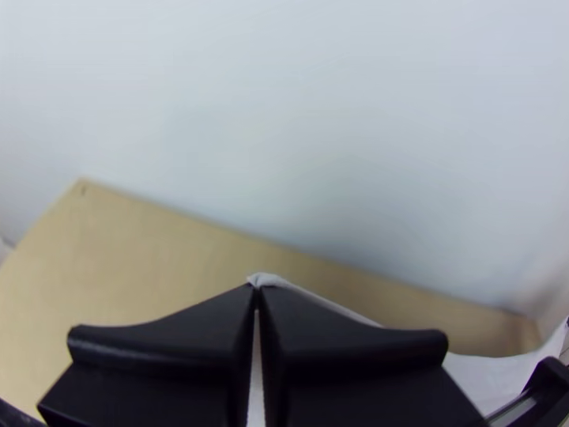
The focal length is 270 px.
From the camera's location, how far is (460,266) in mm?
448

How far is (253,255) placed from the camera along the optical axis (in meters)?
0.345

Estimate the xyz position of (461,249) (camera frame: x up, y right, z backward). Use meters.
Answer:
(-0.064, 0.326, -0.422)

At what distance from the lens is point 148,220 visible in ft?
1.050

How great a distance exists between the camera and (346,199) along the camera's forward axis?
361 millimetres

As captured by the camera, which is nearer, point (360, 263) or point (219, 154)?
point (219, 154)

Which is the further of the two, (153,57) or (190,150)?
(190,150)

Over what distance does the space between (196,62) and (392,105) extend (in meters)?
0.222

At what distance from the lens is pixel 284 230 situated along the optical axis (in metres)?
0.394

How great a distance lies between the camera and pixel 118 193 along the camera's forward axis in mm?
330

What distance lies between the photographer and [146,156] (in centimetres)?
31.7

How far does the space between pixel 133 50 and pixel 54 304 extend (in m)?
0.288

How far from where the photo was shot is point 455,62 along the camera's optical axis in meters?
0.238

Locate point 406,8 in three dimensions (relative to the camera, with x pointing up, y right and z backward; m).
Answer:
(0.216, 0.137, -0.207)

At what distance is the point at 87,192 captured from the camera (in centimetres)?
30.7

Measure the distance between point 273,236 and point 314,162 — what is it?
130 millimetres

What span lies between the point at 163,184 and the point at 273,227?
0.165m

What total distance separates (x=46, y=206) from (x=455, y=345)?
775 mm

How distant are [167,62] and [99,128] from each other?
13.5 cm

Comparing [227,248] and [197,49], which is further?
[227,248]

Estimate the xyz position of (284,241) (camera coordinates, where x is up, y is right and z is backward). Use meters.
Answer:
(-0.042, 0.001, -0.405)
